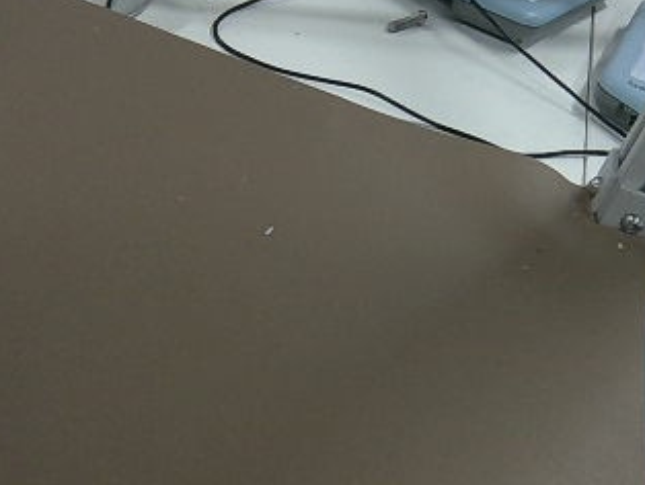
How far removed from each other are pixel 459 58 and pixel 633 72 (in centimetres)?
13.9

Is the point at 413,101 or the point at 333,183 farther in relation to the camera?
the point at 413,101

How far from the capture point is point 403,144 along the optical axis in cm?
43.6

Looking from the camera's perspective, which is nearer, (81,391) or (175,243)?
(81,391)

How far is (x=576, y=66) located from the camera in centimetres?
79.6

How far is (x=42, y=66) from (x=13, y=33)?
0.99 inches

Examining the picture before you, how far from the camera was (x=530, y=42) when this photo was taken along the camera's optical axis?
2.641 ft

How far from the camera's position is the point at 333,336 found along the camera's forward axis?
0.336 m

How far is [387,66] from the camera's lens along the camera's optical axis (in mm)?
711

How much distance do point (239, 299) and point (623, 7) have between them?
27.90 inches

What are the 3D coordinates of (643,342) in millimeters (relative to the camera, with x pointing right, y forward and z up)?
(129, 377, -40)

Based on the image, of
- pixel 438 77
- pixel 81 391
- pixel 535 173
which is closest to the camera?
pixel 81 391

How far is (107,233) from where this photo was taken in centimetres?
34.3

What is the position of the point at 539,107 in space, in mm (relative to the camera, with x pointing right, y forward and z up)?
(167, 728, 104)

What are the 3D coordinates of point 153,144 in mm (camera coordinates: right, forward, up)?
(-68, 388, 39)

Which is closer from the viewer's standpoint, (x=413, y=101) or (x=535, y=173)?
(x=535, y=173)

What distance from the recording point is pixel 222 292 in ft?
1.105

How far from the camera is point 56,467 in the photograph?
269mm

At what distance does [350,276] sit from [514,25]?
0.482 metres

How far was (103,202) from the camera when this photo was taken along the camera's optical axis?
0.355 metres

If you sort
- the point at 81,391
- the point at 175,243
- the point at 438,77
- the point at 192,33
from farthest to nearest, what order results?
1. the point at 438,77
2. the point at 192,33
3. the point at 175,243
4. the point at 81,391

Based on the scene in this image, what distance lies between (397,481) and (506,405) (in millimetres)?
58

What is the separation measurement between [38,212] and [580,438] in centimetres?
20.7
